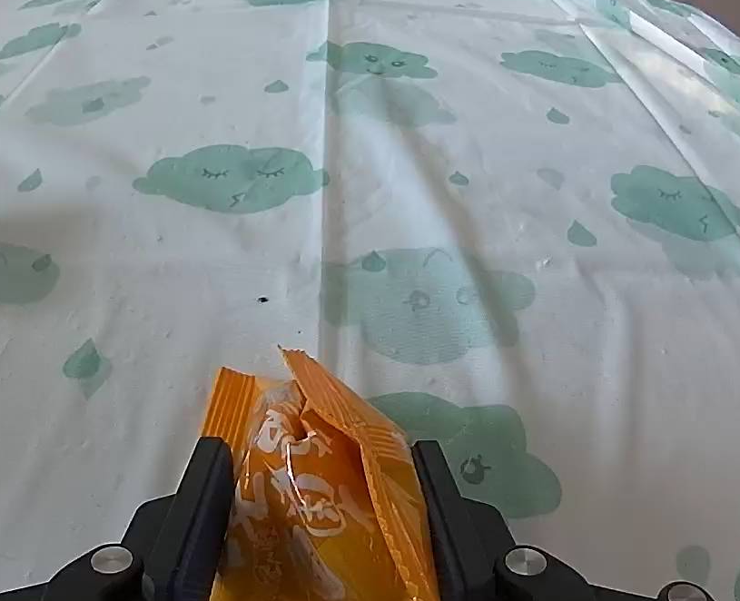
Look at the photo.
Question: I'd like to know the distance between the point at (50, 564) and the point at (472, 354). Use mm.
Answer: ~123 mm

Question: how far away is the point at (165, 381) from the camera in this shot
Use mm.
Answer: ~142 mm

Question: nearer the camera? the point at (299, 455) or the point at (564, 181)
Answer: The point at (299, 455)

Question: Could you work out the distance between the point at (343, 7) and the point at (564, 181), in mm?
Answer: ~204 mm

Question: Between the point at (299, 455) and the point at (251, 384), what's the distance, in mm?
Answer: ~43 mm

